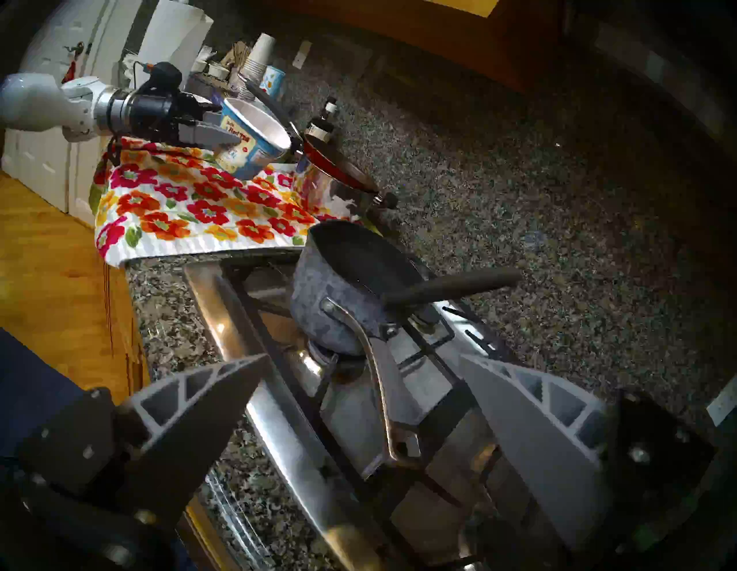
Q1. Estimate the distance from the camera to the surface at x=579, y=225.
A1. 505 mm.

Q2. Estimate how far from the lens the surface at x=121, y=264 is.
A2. 292 mm.

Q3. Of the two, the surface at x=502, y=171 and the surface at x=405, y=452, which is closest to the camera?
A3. The surface at x=405, y=452.

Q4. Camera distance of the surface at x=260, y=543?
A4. 174 mm.

